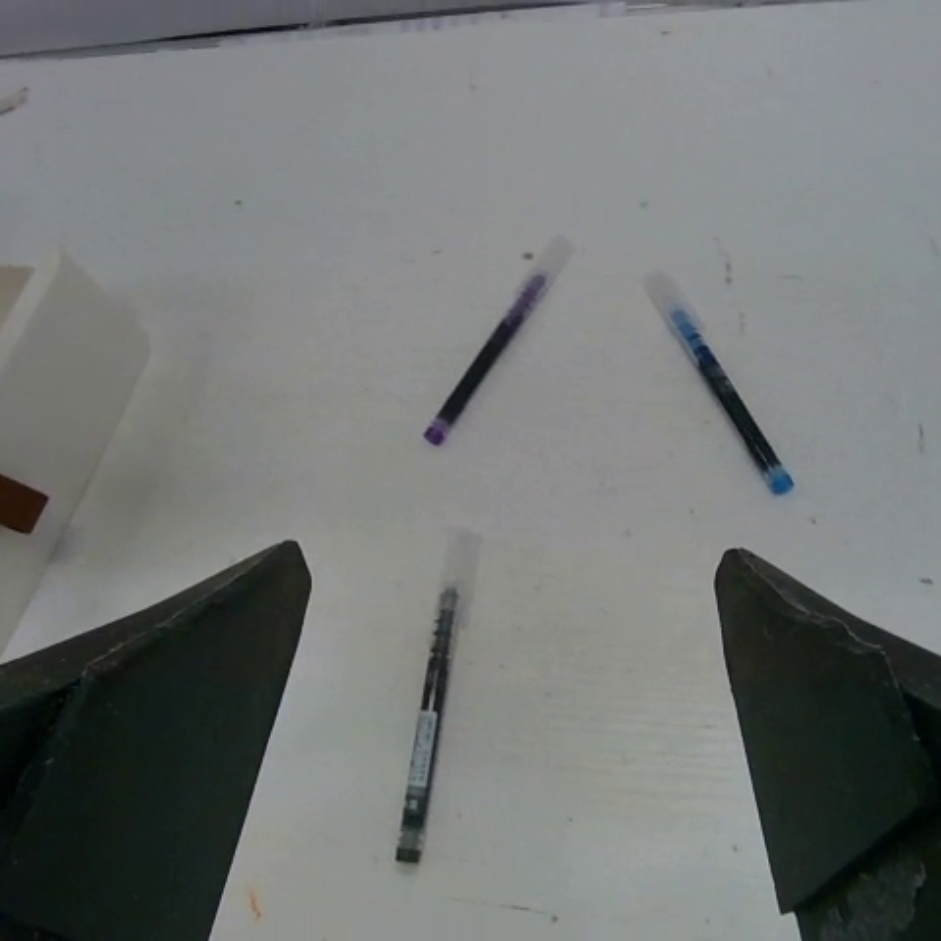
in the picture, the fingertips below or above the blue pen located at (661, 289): below
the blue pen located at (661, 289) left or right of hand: right
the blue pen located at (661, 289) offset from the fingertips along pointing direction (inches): 10.2
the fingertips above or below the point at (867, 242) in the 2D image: below
